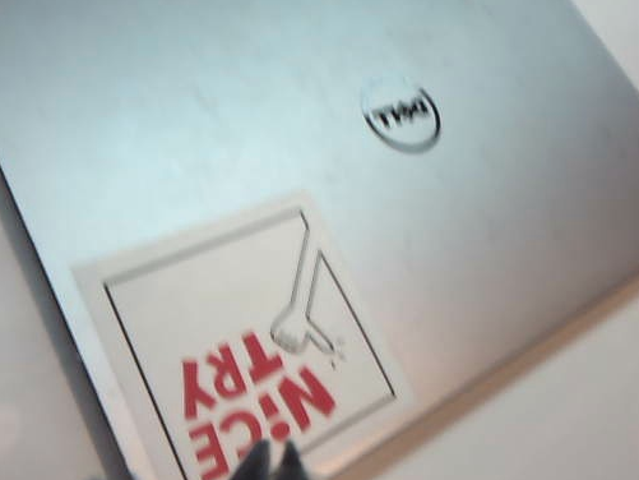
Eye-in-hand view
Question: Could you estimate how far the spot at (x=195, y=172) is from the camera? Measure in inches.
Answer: About 8.5 inches.

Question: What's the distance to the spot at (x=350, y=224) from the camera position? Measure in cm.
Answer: About 23.0 centimetres.

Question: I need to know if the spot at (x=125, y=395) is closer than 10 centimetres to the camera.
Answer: No.

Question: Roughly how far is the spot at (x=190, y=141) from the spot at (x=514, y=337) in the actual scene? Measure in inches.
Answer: About 6.0 inches.

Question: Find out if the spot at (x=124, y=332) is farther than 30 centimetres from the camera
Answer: No.

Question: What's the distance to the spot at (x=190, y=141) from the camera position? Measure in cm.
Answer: About 22.1 centimetres.

